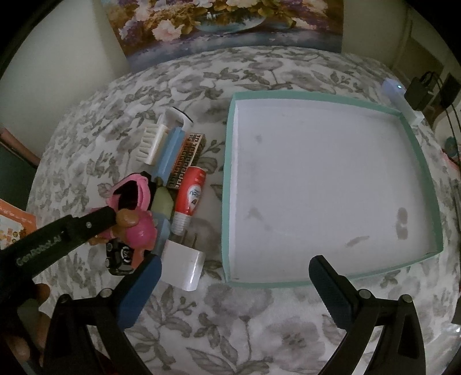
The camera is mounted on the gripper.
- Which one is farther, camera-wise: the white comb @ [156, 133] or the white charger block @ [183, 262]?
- the white comb
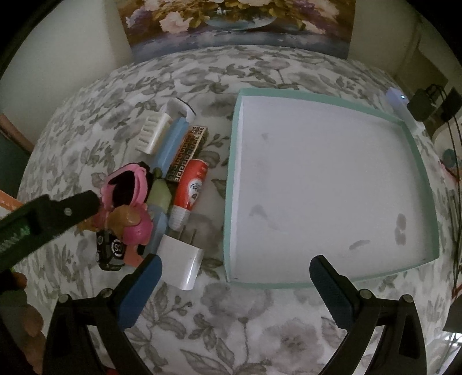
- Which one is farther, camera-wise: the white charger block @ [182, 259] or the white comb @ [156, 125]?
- the white comb
